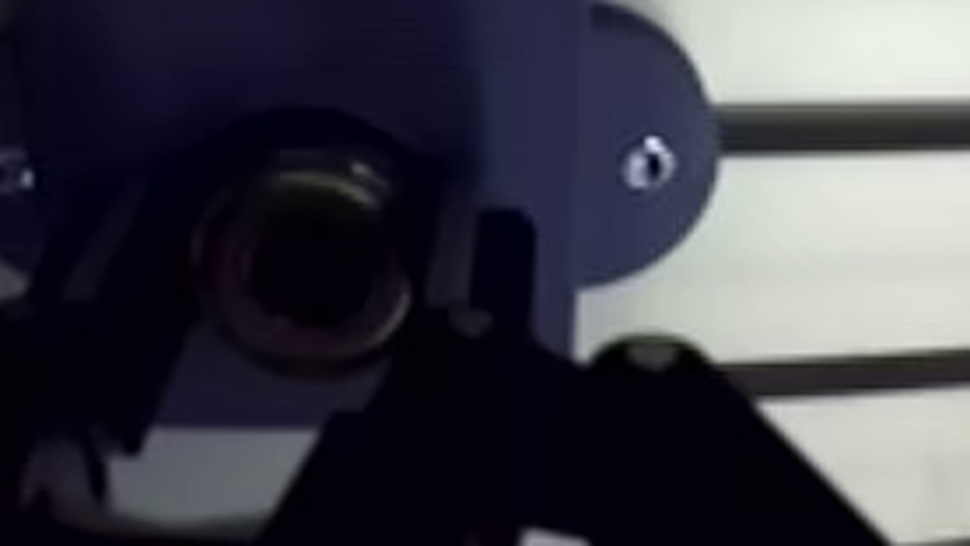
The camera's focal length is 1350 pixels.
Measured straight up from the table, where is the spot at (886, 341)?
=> Its height is 0.0 centimetres.
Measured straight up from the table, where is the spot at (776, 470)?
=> Its height is 9.8 centimetres.
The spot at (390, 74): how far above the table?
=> It's 2.3 centimetres up.
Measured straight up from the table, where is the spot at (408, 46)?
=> Its height is 2.3 centimetres.
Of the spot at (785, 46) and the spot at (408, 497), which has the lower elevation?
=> It's the spot at (785, 46).
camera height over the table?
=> It's 18.3 centimetres up.
